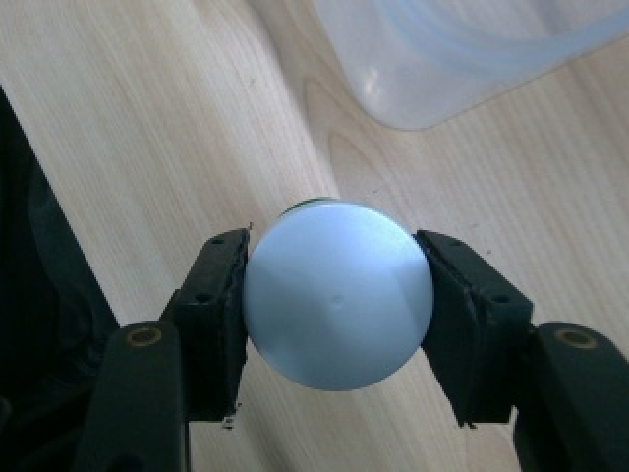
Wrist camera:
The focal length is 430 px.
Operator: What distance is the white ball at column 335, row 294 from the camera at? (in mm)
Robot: 83 millimeters
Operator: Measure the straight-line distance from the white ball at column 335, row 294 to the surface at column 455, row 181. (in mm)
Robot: 143 millimeters
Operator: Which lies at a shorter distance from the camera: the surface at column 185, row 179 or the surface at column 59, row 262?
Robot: The surface at column 185, row 179
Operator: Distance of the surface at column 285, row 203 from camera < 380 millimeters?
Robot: Yes
